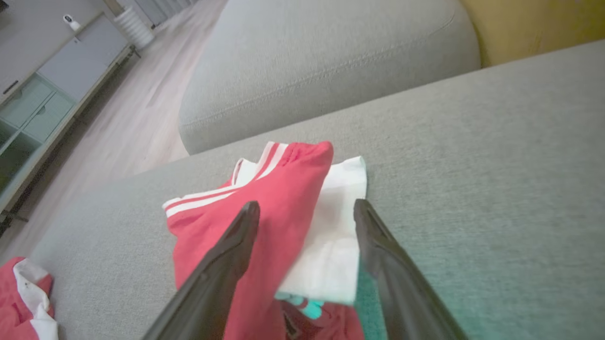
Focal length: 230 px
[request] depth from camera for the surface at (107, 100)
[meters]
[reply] 2.080 metres
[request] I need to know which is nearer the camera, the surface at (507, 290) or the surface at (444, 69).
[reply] the surface at (507, 290)
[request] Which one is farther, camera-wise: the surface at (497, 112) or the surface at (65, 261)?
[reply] the surface at (65, 261)
